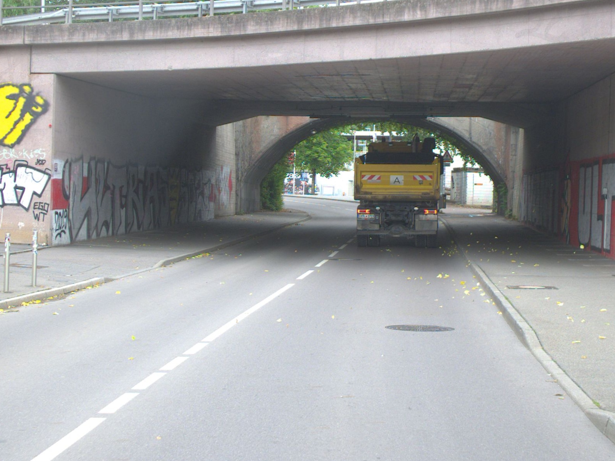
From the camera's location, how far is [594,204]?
3815 cm

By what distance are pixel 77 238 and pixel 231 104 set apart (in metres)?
15.8

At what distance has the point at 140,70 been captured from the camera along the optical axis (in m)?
33.0

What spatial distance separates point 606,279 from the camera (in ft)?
79.3

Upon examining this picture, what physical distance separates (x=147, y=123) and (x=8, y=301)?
2531cm

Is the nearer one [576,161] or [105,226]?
[105,226]

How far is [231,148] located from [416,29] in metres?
35.7

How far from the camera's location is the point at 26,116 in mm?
34375

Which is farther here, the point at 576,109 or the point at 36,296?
the point at 576,109

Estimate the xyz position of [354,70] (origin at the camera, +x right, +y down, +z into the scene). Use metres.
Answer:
(1.15, -3.89, 32.53)

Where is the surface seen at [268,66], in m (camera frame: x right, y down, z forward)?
(-0.91, -3.85, 31.24)

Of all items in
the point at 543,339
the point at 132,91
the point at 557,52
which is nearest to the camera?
the point at 543,339

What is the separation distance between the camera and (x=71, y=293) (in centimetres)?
2161

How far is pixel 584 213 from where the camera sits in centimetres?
4029

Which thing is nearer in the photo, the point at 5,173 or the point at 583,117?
the point at 5,173

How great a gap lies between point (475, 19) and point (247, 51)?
6306mm

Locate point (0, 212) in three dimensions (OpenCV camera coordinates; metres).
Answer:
(-8.02, -0.46, 34.58)

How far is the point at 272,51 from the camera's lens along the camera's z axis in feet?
102

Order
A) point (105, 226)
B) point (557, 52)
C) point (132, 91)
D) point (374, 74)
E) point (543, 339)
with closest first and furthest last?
point (543, 339) → point (557, 52) → point (374, 74) → point (105, 226) → point (132, 91)

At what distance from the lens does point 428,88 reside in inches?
1570

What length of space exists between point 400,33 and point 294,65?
3.13m

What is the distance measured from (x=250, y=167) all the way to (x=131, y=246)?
34987 mm

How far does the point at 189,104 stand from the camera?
4688cm
